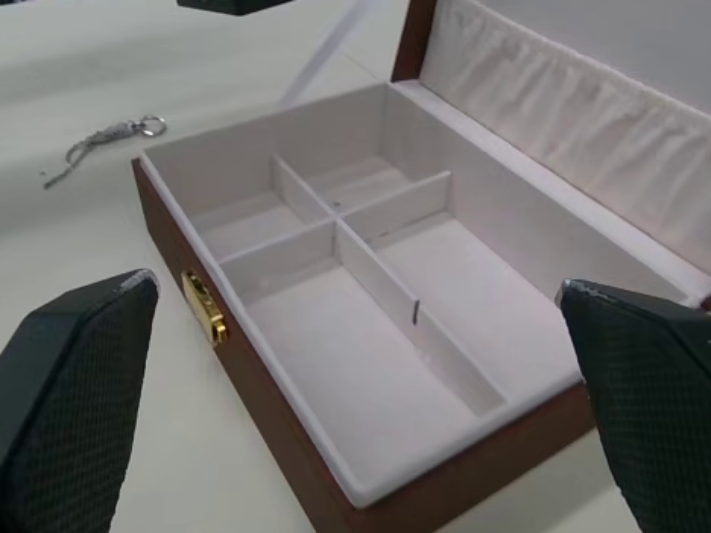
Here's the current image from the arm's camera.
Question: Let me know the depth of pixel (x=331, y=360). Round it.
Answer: About 27 cm

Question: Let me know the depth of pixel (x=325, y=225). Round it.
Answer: About 31 cm

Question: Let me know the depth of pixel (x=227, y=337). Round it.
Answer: About 24 cm

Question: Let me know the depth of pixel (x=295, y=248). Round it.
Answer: About 30 cm

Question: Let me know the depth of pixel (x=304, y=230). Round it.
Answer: About 30 cm

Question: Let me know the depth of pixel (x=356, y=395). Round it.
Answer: About 26 cm

